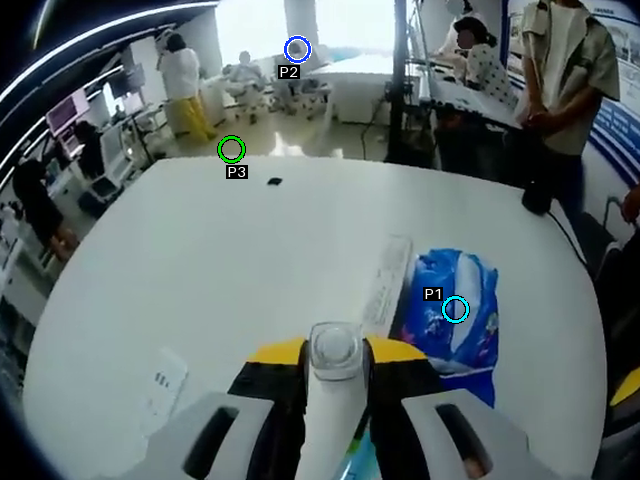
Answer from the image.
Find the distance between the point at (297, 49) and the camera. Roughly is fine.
2.6 metres
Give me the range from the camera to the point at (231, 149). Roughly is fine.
2.4 metres
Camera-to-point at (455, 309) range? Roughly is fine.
0.2 metres
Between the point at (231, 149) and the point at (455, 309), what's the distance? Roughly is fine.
2.7 metres
